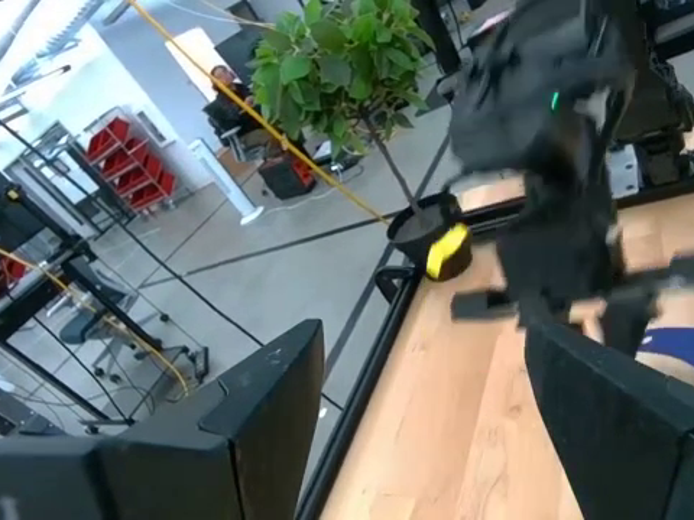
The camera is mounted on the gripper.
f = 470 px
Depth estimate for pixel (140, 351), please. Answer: That's 328.7 cm.
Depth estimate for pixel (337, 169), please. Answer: That's 453.9 cm.
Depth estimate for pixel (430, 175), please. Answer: That's 326.6 cm.
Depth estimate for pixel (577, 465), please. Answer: That's 8.0 cm.
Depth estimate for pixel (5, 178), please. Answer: That's 238.6 cm.
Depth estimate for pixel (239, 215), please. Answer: That's 518.7 cm.
